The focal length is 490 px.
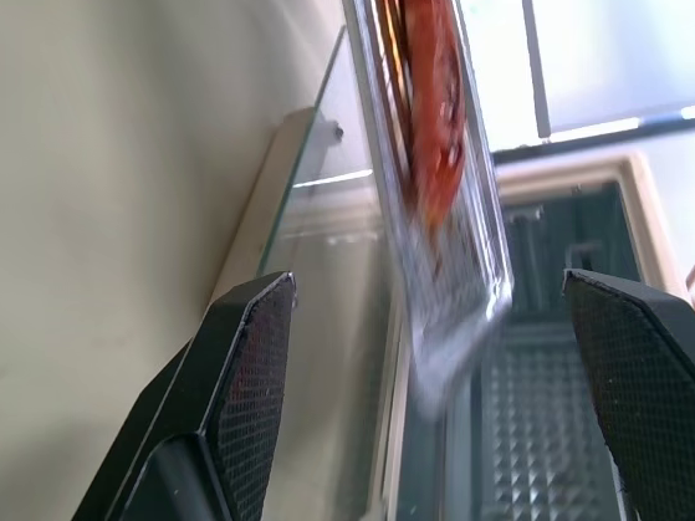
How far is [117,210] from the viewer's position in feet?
0.532

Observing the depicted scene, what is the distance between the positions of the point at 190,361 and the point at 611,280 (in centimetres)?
7.5

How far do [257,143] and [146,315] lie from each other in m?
0.127

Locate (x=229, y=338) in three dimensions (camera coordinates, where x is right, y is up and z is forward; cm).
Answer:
(-1.7, -1.1, 7.0)

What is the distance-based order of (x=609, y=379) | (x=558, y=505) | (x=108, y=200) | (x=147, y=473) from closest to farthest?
(x=147, y=473) < (x=609, y=379) < (x=108, y=200) < (x=558, y=505)

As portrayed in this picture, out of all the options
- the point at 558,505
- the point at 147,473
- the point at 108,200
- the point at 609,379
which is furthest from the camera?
the point at 558,505

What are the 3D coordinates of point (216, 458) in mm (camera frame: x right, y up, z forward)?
(-16, -25, 62)

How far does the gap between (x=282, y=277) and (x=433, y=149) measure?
8.4cm

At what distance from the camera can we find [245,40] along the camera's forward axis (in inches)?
10.51

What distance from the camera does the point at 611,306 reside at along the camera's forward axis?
0.266 feet

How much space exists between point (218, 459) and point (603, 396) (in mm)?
65

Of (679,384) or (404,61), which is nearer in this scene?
(679,384)

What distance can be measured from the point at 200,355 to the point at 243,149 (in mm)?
193

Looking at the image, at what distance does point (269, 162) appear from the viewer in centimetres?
26.5

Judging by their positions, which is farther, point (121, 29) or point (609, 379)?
point (121, 29)

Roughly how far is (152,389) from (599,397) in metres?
0.074

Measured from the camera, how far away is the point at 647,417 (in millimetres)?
70

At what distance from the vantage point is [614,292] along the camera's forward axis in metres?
0.081

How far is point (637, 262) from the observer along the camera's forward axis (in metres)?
0.303

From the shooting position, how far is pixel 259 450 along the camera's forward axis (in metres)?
0.076

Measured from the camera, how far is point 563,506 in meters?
0.395

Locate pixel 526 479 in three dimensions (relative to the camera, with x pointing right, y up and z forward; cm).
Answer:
(15.6, -19.0, 42.1)
